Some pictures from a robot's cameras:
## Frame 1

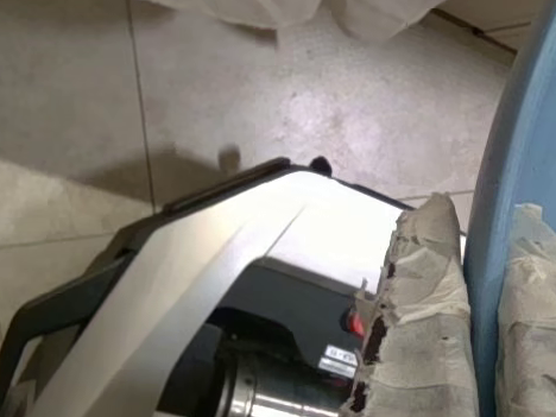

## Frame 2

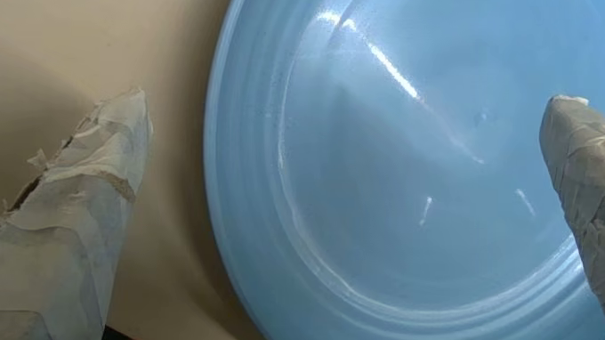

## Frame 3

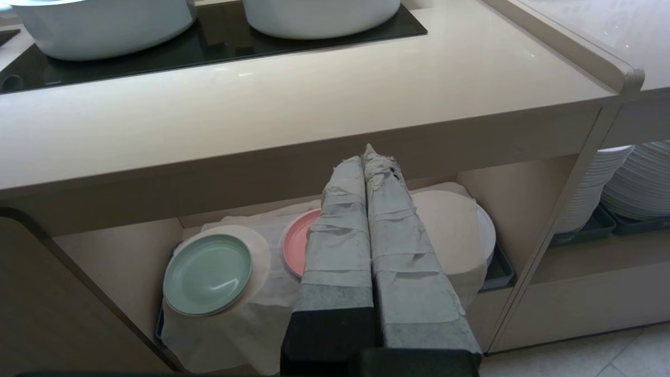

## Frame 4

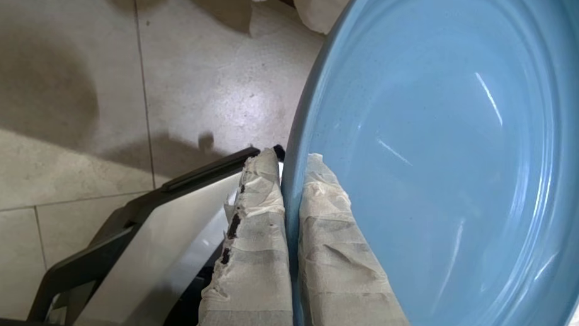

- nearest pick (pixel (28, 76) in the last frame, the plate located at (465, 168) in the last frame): plate located at (465, 168) in the last frame
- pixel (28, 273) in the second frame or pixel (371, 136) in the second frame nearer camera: pixel (28, 273) in the second frame
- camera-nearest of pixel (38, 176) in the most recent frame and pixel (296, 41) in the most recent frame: pixel (38, 176) in the most recent frame
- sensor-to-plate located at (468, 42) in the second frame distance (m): 0.184
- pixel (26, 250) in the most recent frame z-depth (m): 0.570
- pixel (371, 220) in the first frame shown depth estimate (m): 0.728
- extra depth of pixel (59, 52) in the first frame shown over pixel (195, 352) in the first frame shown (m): 0.159
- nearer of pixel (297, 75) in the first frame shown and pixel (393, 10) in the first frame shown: pixel (393, 10) in the first frame shown
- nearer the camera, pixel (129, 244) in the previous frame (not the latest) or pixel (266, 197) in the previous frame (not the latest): pixel (266, 197) in the previous frame (not the latest)
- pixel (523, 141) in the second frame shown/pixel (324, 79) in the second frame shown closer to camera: pixel (324, 79) in the second frame shown
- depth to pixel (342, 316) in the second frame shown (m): 0.187
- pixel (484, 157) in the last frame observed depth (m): 0.192
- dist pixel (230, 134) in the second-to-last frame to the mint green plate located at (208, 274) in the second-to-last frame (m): 0.437
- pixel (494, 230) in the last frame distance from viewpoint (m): 0.198
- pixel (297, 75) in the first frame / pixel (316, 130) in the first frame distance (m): 0.068
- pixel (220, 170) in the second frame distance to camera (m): 0.150
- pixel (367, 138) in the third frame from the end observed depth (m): 0.181
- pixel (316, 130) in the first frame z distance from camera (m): 0.959
